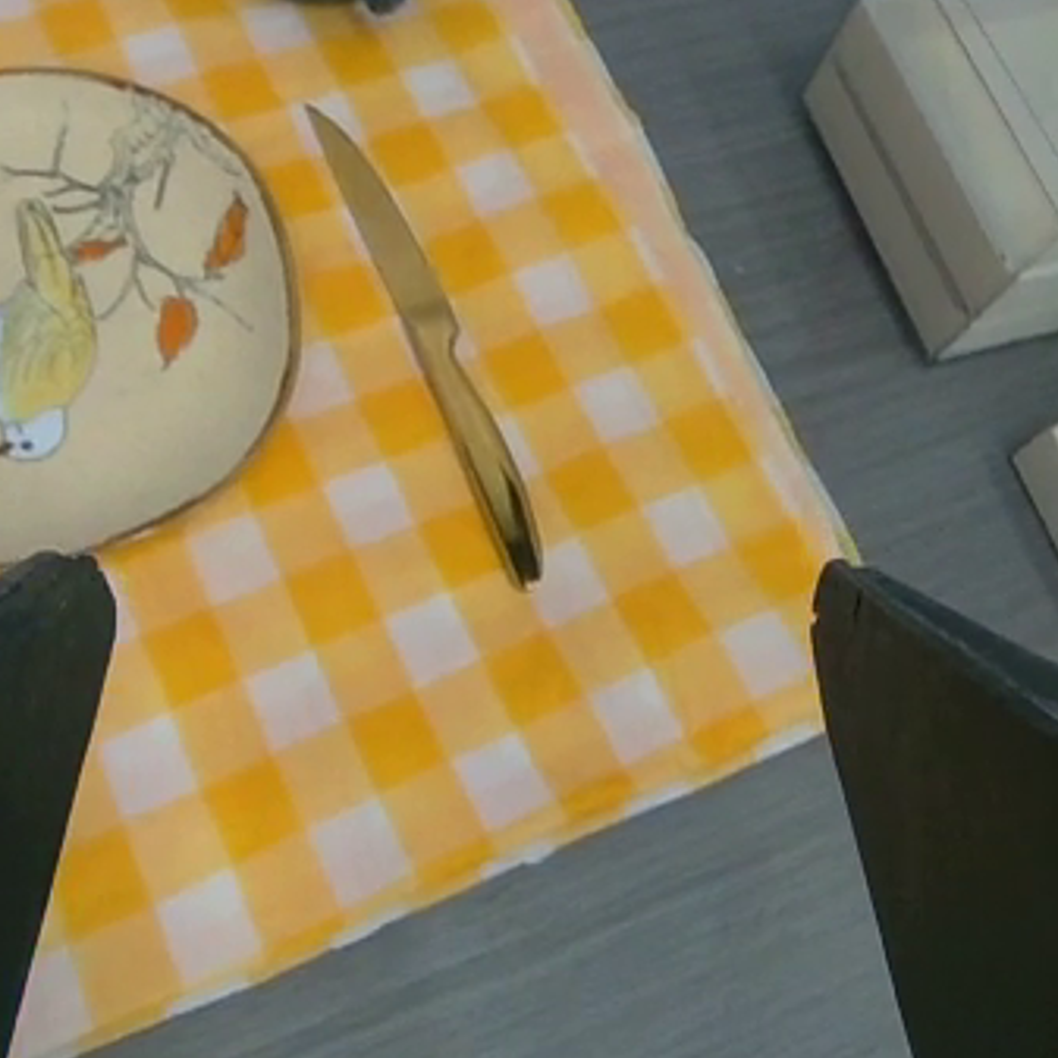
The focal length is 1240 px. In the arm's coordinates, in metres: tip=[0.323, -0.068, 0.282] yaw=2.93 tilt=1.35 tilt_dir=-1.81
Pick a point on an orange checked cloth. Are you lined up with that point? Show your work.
Orange checked cloth: at (350, 729)
Spot straight below the gripper: (367, 860)
Error right in the image ≈ -0.006 m
Error up in the image ≈ 0.040 m
Image right, in the arm's axes = (cos(yaw), sin(yaw)) = (cos(2.93), sin(2.93)) = (-0.978, 0.210)
Image up, in the arm's axes = (-sin(yaw), cos(yaw)) = (-0.210, -0.978)
Move = error right × image right + error up × image up = -0.006 × (-0.978, 0.210) + 0.040 × (-0.210, -0.978) = (-0.003, -0.040) m
New position = tip + move = (0.323, -0.068) + (-0.003, -0.040) = (0.320, -0.108) m
Distance to move = √((-0.003)² + (-0.040)²) = 0.040 m
Lined up (within 0.02 m)? 0.040 ≥ 0.02, so no
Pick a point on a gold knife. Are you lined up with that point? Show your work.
Gold knife: at (406, 274)
Spot straight below the gripper: (367, 860)
Error right in the image ≈ 0.008 m
Error up in the image ≈ 0.211 m
Image right, in the arm's axes = (cos(yaw), sin(yaw)) = (cos(2.93), sin(2.93)) = (-0.978, 0.210)
Image up, in the arm's axes = (-sin(yaw), cos(yaw)) = (-0.210, -0.978)
Move = error right × image right + error up × image up = 0.008 × (-0.978, 0.210) + 0.211 × (-0.210, -0.978) = (-0.052, -0.205) m
New position = tip + move = (0.323, -0.068) + (-0.052, -0.205) = (0.271, -0.273) m
Distance to move = √((-0.052)² + (-0.205)²) = 0.211 m
Lined up (within 0.02 m)? 0.211 ≥ 0.02, so no
